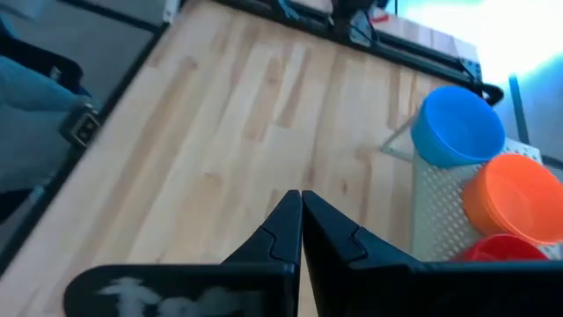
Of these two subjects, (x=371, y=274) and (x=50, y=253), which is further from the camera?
(x=50, y=253)

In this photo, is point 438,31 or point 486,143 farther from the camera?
point 438,31

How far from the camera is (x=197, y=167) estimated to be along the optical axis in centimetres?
50.2

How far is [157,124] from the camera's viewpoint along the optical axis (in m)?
0.52

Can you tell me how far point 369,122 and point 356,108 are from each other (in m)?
0.04

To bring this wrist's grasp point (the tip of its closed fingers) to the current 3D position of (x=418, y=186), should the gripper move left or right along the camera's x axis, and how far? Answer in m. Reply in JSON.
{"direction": "right", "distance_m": 0.187}

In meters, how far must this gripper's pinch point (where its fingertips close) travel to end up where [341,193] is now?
0.44

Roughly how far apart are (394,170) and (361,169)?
7.1 cm

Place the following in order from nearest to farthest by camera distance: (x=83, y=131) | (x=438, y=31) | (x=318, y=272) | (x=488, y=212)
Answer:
1. (x=318, y=272)
2. (x=488, y=212)
3. (x=83, y=131)
4. (x=438, y=31)

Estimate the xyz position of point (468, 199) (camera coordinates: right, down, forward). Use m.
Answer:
(0.260, 0.058, 0.391)

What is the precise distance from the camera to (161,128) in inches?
20.53

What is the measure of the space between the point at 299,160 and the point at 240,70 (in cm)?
23.7

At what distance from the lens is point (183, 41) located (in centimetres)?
62.0

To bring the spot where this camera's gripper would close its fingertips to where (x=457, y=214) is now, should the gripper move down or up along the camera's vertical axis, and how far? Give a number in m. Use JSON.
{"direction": "down", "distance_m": 0.061}

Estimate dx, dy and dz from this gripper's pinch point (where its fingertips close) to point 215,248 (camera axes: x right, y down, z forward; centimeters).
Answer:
(-11.2, 12.5, 34.0)

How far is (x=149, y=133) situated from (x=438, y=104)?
0.48 m

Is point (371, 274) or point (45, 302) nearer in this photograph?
point (371, 274)

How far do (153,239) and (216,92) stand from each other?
0.30 metres

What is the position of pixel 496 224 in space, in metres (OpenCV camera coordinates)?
(0.268, 0.082, 0.350)

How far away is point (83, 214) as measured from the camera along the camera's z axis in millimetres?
435

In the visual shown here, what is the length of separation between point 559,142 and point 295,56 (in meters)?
2.39

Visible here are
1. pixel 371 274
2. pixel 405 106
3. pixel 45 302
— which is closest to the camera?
pixel 371 274

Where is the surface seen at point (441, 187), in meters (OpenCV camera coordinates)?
(0.234, 0.044, 0.412)

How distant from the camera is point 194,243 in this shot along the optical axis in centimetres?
44.7

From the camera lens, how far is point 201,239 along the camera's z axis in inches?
17.78

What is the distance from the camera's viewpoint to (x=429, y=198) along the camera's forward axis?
0.40 metres

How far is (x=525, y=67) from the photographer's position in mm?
2326
